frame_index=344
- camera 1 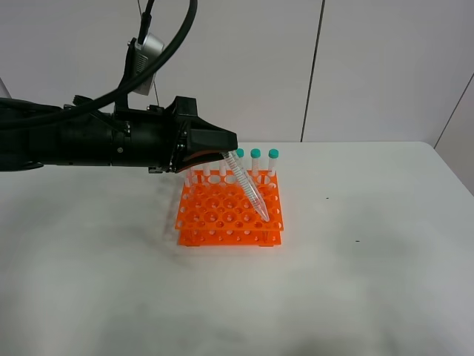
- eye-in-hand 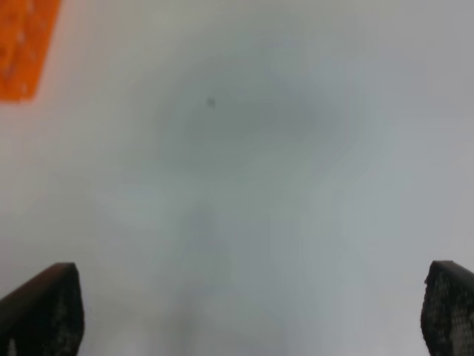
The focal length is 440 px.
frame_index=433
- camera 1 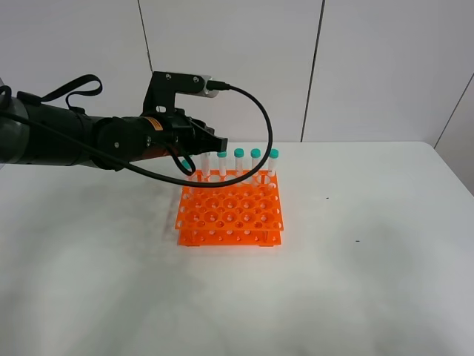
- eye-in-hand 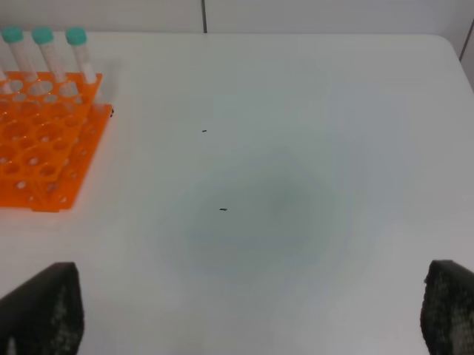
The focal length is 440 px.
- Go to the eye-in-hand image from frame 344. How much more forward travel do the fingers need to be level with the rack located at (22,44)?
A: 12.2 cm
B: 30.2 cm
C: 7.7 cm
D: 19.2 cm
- B
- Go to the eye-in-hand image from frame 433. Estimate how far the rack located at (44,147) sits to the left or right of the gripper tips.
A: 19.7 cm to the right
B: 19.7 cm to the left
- B
